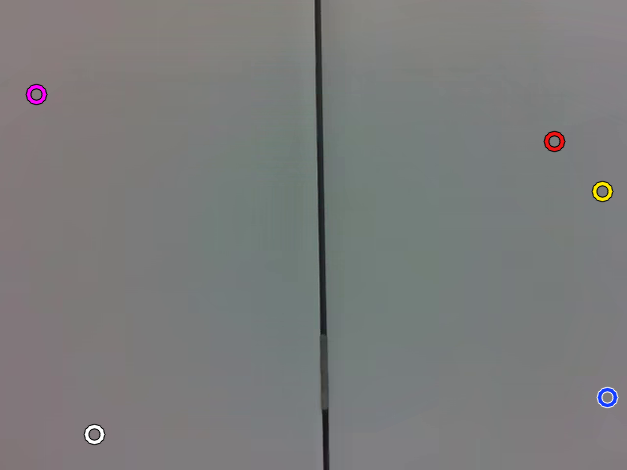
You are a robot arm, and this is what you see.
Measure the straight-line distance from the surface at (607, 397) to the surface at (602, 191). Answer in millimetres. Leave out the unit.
118
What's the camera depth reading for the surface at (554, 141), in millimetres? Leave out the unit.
349
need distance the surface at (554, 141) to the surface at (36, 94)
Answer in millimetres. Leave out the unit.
297
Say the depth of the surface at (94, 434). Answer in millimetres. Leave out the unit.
332
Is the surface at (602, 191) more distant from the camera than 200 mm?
yes
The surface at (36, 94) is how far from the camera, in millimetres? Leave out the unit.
339
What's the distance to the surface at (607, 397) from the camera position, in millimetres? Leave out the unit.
345
